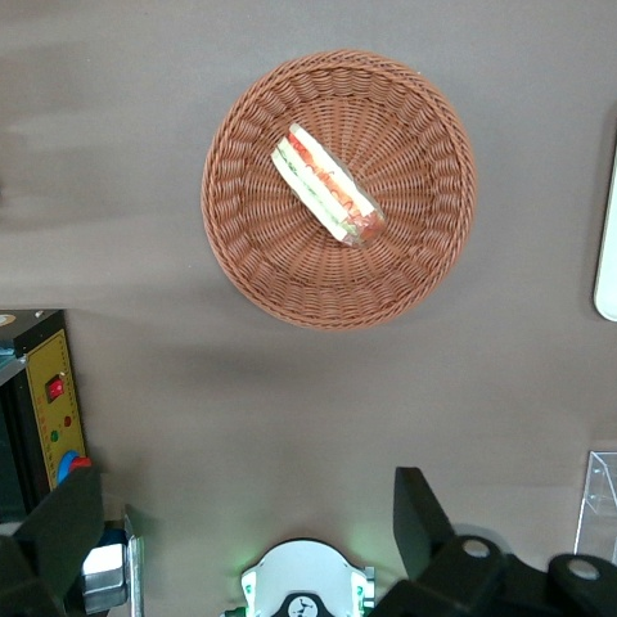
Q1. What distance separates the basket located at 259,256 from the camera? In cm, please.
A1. 59.5

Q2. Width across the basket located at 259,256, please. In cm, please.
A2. 29.1

